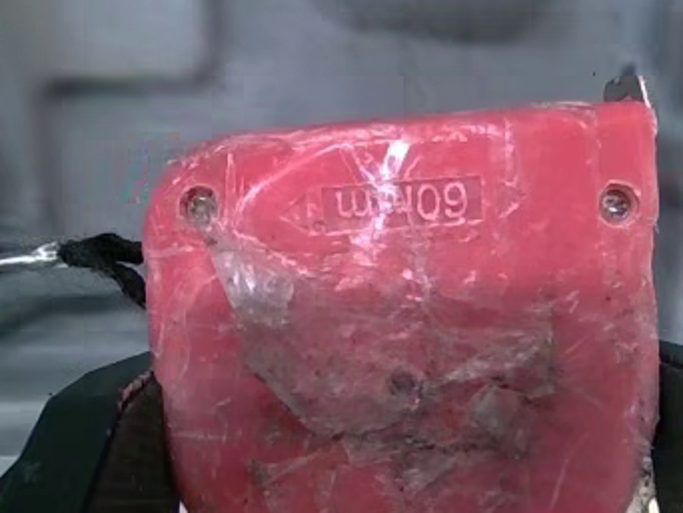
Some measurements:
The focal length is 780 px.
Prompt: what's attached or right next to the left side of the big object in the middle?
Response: a black cord or strap

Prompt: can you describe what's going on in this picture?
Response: a worn red tape measure with raised lettering and two visible screws fills most of the view, with dark gripper parts on either side of it. its surface is scuffed and looks partly covered in clear, wrinkled film, and a black cord sticks out to the left. the background is a blurry grey surface with some darker lines.

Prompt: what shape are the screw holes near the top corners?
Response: they're round.

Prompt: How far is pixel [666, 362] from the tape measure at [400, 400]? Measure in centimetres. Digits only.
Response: 3.3

